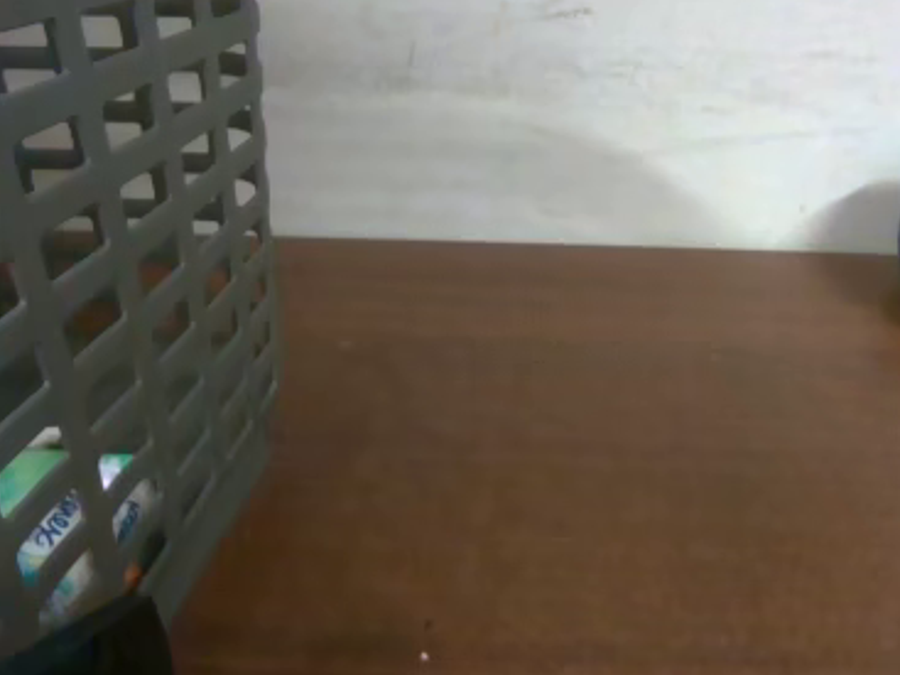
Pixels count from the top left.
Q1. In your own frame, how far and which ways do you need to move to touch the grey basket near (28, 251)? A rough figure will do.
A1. Left: 5 inches, up: 1 inch and forward: 4 inches

